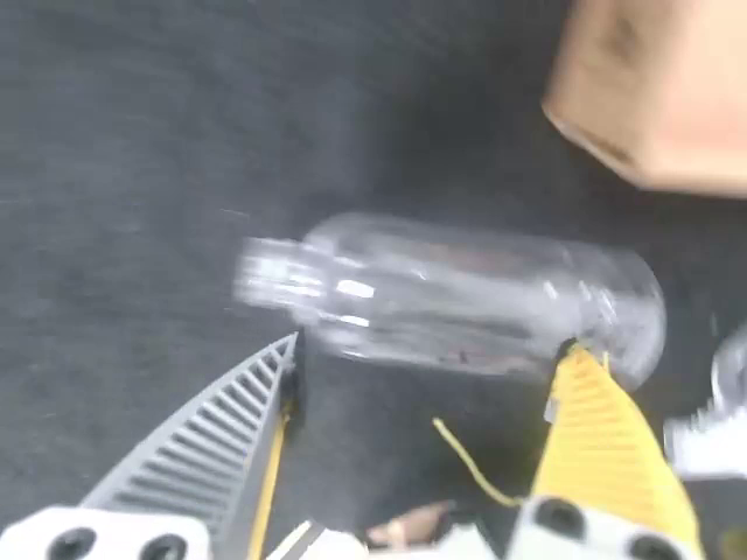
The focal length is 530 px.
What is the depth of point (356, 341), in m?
0.19
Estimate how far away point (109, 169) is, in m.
0.16
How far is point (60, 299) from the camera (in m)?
0.18
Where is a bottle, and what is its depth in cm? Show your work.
Position in the image: (388, 288)
Endpoints: (239, 269), (664, 328)
Apparent span = √((664 - 239)² + (328 - 269)²) = 429 px
Physical span ≈ 14.6 cm
Distance = focal length · physical span / apparent span = 530 · 14.6 / 429 = 18.0 cm
